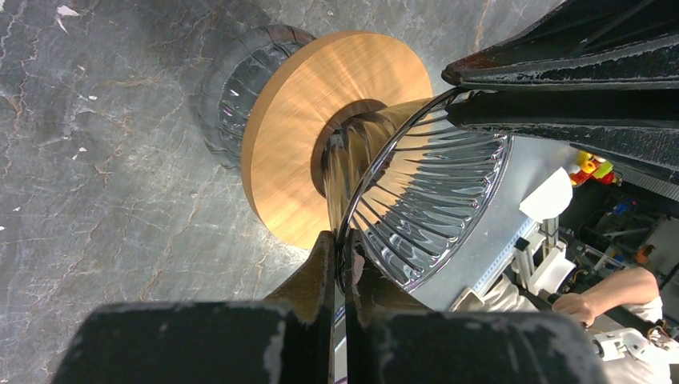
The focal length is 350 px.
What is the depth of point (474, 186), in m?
0.185
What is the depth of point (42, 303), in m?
0.225
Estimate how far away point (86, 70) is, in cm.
18.2
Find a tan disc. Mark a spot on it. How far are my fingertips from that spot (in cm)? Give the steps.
Where the fingertips would meet: pixel (340, 236), depth ≈ 14.9 cm
Tan disc: pixel (355, 66), depth ≈ 15.8 cm
Ahead = object depth - fingertip depth = 15.8 - 14.9 = 0.9 cm
Right of the fingertips ≈ 0.7 cm
Down from the fingertips ≈ -7.7 cm
Total distance = √(ahead² + right² + down²) = √(0.9² + 0.7² + (-7.7)²) = 7.8 cm
